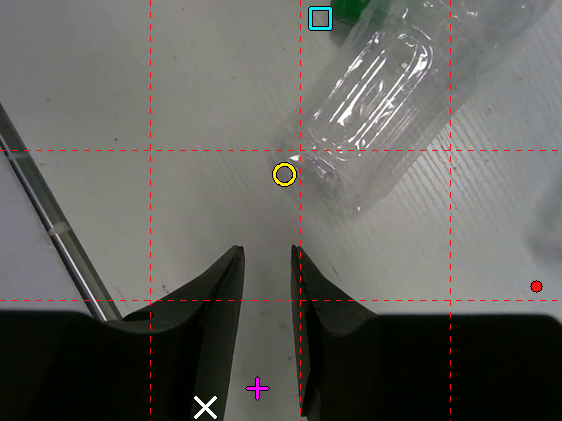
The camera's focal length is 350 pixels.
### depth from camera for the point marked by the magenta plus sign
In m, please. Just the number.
0.237

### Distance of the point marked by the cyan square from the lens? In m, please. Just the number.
0.199

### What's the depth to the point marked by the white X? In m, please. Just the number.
0.080

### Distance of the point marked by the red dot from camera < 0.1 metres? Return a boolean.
False

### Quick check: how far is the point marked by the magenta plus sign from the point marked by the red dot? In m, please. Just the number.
0.186

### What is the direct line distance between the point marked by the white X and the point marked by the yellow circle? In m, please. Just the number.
0.154

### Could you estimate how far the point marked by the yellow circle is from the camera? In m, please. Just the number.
0.215

